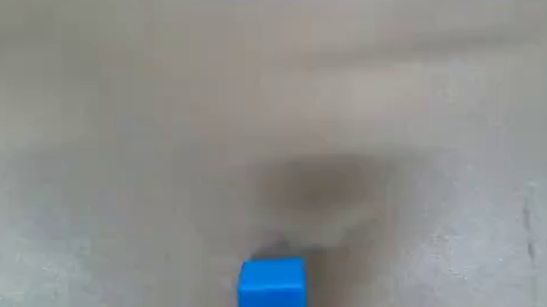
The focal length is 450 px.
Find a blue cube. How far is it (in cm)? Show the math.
Pixel: (271, 286)
Edge pixels: (238, 302), (305, 300)
Span in pixels = √((305 − 238)² + (302 − 300)²) = 67 px
Actual span ≈ 1.9 cm
Distance from the camera = focal length × actual span / span in pixels = 450 × 1.9 / 67 = 12.8 cm
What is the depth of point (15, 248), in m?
0.15
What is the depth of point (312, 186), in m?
0.14
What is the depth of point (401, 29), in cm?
13.3
